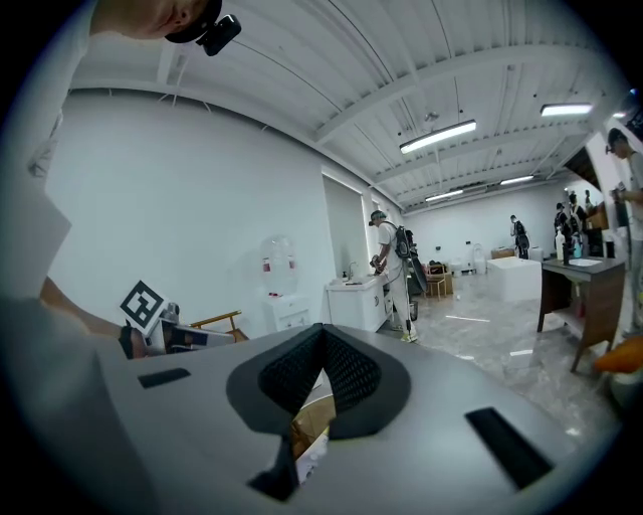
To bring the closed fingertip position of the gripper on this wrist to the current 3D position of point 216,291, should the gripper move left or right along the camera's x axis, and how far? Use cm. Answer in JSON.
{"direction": "left", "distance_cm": 83.8}

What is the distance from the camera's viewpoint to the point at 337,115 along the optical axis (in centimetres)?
163.8

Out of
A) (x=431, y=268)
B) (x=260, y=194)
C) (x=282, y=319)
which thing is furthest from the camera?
(x=431, y=268)

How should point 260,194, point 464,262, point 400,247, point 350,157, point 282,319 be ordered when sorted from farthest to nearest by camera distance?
point 464,262, point 350,157, point 400,247, point 260,194, point 282,319

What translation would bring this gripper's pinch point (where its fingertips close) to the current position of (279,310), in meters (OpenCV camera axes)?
(-0.301, 0.359, 0.898)

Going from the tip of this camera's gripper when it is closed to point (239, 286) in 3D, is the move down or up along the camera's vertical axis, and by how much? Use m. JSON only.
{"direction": "down", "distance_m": 0.237}

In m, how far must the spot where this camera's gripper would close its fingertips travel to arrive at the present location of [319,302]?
1.754

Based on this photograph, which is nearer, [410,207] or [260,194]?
[260,194]

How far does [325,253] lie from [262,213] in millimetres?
930

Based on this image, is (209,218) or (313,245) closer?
(209,218)

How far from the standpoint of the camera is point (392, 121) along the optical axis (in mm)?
1730

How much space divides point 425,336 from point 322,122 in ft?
10.488

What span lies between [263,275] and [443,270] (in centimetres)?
375.9

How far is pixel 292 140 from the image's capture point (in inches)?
75.82

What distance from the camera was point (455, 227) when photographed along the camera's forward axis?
398.4 cm

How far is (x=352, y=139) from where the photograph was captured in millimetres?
2149

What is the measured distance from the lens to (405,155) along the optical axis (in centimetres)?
257.8

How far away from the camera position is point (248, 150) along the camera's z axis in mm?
1407

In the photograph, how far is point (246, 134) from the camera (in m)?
1.400

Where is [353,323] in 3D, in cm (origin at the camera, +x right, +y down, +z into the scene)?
(34.2, 82.7, 163.8)

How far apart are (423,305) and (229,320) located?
126.94 inches

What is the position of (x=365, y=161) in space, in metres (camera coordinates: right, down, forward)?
(0.860, -1.870, 2.803)

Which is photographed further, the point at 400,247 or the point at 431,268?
the point at 431,268

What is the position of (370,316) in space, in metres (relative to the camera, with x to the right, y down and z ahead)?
(0.541, 0.748, 1.638)

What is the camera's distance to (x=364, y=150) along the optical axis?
96.15 inches

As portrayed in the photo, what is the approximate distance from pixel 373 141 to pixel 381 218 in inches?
55.69

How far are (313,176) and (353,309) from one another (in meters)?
1.898
